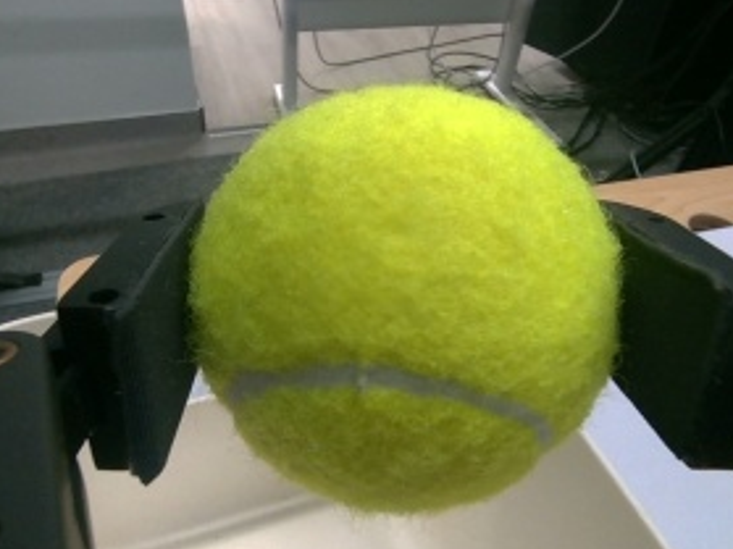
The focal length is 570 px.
Q1. Camera-wise, the surface at (211, 56) or the ball @ (400, 295), which is closer?
A1. ball @ (400, 295)

Q2. Where along the depth axis is the surface at (539, 298), counting from the camera? Measure in m.
A2. 0.074

Q3. What distance is there between the surface at (211, 56) and the ball @ (400, 295)? Measure in m.
A3. 2.286

Q4. Depth reading at the surface at (529, 524)? Measure in m.
A4. 0.192

